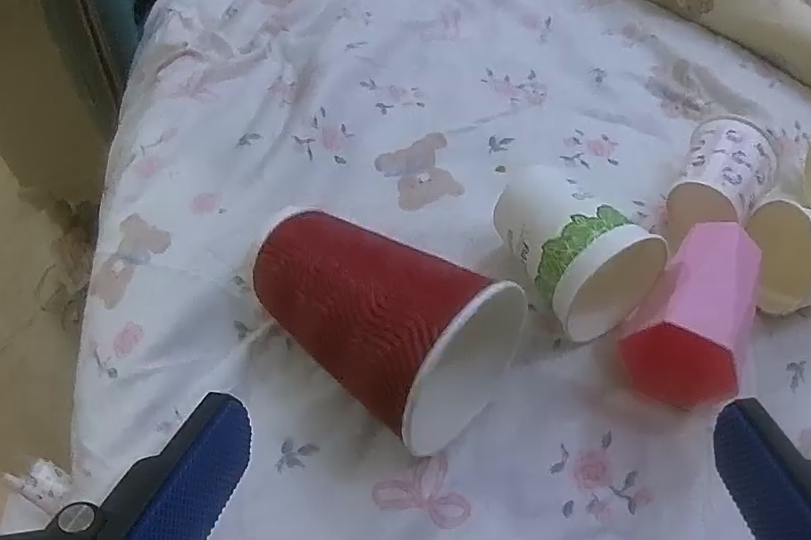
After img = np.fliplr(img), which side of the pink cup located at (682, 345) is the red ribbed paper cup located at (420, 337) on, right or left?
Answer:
right
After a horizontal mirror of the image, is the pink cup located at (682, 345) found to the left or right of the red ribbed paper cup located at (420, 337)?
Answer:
left
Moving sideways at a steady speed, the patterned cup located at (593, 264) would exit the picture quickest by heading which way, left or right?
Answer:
right
